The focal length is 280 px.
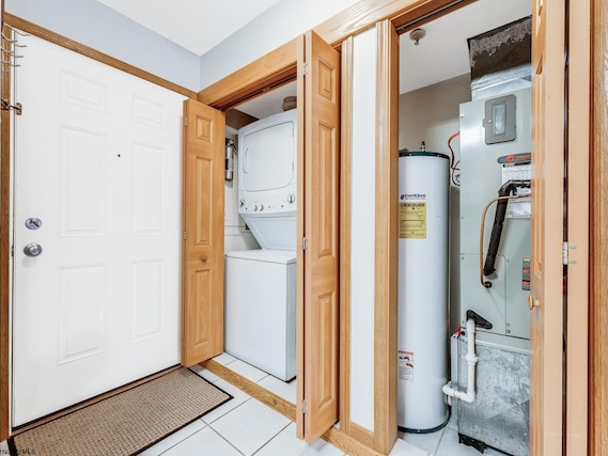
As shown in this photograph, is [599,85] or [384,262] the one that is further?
[384,262]

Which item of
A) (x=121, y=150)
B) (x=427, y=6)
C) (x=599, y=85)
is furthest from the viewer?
(x=121, y=150)

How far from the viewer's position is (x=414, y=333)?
4.95 feet

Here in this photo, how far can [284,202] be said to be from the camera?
7.21 ft

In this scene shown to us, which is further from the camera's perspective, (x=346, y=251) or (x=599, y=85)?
(x=346, y=251)

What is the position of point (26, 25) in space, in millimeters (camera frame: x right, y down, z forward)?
(-1491, -1091, 1500)

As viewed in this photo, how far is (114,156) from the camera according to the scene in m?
1.83

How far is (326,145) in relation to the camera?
1357 mm

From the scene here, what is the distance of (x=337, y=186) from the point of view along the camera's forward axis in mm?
1427

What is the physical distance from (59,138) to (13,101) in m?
0.23

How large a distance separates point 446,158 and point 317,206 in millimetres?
842

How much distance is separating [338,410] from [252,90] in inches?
81.6

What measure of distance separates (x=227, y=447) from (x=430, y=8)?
2289mm

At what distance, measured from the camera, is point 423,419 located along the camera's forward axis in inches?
59.0

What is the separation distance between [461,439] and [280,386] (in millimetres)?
1072

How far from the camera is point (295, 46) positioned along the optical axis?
1.59m

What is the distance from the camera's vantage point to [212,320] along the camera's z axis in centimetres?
221

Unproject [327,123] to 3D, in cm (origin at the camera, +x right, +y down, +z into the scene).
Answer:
(12, -51, 135)

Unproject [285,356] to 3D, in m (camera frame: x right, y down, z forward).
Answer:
(-0.13, 0.89, 1.92)

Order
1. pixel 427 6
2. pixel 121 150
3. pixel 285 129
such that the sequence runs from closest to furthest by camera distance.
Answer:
pixel 427 6, pixel 121 150, pixel 285 129

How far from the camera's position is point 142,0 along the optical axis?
1.74 metres

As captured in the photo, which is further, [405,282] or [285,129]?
[285,129]

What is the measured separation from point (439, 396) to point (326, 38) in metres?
2.05
